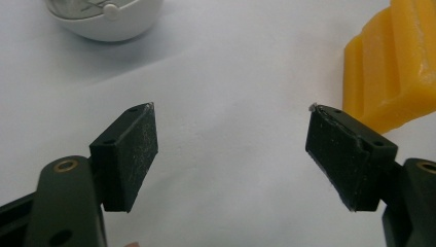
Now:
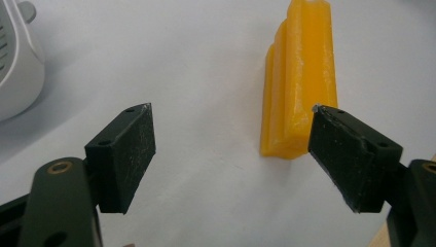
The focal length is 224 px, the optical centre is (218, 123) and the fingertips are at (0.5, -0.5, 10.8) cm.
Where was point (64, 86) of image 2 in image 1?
[165, 29]
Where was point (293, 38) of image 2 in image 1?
[407, 15]
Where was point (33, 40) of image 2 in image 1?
out of view
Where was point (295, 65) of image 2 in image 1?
[415, 34]
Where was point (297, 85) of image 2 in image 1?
[420, 49]
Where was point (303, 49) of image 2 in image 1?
[421, 24]
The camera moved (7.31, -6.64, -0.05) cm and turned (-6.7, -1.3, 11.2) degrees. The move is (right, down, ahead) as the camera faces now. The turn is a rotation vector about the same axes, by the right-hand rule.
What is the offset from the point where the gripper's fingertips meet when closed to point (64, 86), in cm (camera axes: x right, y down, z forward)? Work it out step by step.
Same point in image 1: (165, 29)
Lens distortion: small
With the camera's turn undone = (165, 29) rotated by (6.7, 1.3, -11.2) degrees = (147, 10)
Disparity in x = 147 − 64 = 83 px
Pixels from centre = 147 − 218 = -71 px
Depth = (focal length × move right − pixels from centre × move ahead) ÷ disparity = (224 × 7.31 − (-71) × (-0.05)) ÷ 83 = (1637.44 − 3.55) ÷ 83 = 1633.89 ÷ 83 = 19.7 cm
Right of the camera ≈ -13.7 cm
Down from the camera ≈ -3.3 cm
From the fingertips = (right, down, depth) − fingertips = (-13.7, -3.3, 19.7) − (0.5, -0.5, 10.8) = (-14.2, -2.8, 8.9) cm
Would closing now pinch that exact spot? no
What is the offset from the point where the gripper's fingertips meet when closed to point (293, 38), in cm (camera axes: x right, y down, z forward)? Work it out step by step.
Same point in image 1: (407, 15)
Lens distortion: small
With the camera's turn undone = (407, 15) rotated by (6.7, 1.3, -11.2) degrees = (401, -62)
Disparity in x = 401 − 293 = 108 px
Pixels from centre = 401 − 218 = 183 px
Depth = (focal length × move right − pixels from centre × move ahead) ÷ disparity = (224 × 7.31 − 183 × (-0.05)) ÷ 108 = (1637.44 − (-9.15)) ÷ 108 = 1646.59 ÷ 108 = 15.2 cm
Right of the camera = (x − centre x) × depth ÷ focal length = (293 − 218) × 15.2 ÷ 224 = 5.1 cm
Down from the camera = (y − centre y) × depth ÷ focal length = (38 − 123) × 15.2 ÷ 224 = -5.8 cm
From the fingertips = (right, down, depth) − fingertips = (5.1, -5.8, 15.2) − (0.5, -0.5, 10.8) = (4.6, -5.3, 4.4) cm
Would closing now pinch that exact spot? no
